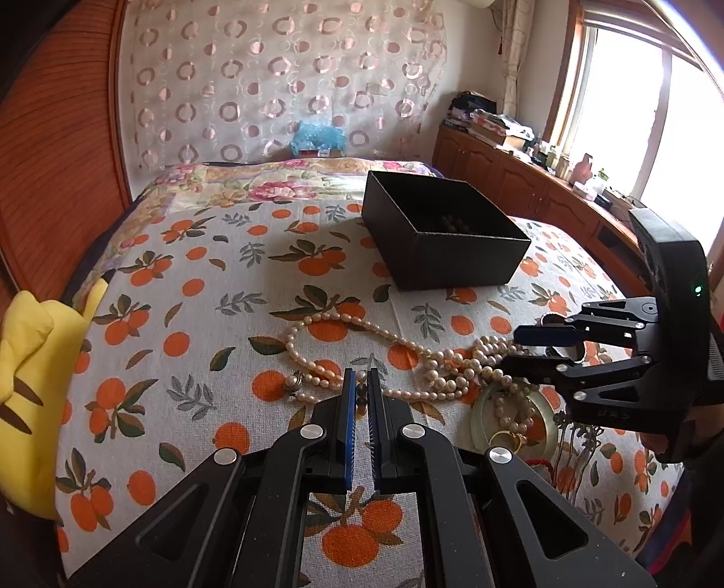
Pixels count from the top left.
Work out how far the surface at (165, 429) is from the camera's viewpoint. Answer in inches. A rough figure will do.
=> 5 in.
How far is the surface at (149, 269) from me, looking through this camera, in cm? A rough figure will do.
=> 20 cm.
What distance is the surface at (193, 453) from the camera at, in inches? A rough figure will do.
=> 5 in.
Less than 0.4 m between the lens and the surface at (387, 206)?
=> Yes.
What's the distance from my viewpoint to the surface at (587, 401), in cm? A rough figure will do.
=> 10 cm.
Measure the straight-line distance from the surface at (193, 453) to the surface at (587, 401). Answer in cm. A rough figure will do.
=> 21 cm.
